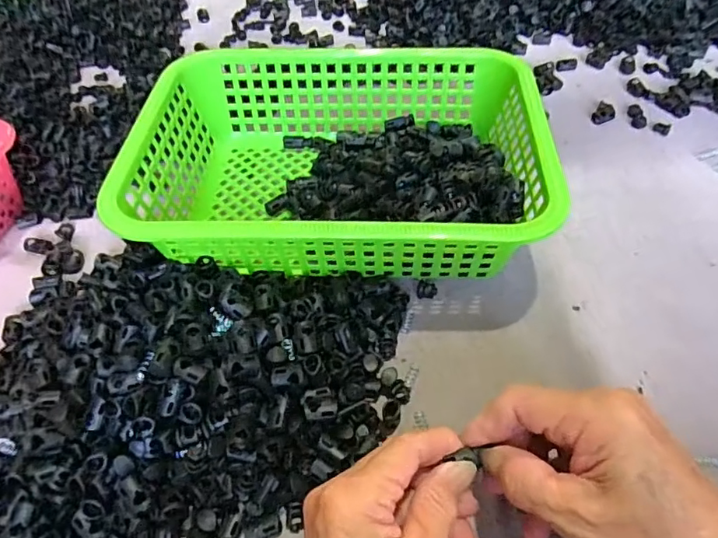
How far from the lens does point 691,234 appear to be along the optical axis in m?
0.41

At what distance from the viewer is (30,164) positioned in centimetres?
47.4

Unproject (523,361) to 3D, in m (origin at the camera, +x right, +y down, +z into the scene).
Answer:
(0.108, 0.060, 0.347)

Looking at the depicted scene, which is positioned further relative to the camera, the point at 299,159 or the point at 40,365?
the point at 299,159

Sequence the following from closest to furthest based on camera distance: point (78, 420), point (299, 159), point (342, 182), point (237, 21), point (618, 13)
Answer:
point (78, 420) < point (342, 182) < point (299, 159) < point (618, 13) < point (237, 21)

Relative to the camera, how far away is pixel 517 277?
391 mm

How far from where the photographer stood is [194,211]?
1.439 ft

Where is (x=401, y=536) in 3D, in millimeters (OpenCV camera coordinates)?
(18, 114, 226)

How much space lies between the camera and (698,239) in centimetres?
40.7

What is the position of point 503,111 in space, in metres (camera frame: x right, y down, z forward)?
(0.120, -0.131, 0.442)

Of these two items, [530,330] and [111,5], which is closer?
[530,330]

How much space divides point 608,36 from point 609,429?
1.729ft

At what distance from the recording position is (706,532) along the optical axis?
0.652 ft

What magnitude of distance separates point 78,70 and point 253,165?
0.30 m

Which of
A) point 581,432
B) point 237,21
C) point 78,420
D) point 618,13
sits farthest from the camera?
point 237,21

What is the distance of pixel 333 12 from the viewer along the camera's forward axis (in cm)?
68.0

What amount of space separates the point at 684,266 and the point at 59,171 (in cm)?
52.4

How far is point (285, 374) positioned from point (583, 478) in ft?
0.53

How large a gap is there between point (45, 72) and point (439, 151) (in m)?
0.48

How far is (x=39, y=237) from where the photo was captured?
1.451ft

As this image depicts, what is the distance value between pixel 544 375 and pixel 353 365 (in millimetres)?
122

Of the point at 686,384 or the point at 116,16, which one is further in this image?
the point at 116,16

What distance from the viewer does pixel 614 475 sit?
0.21 m
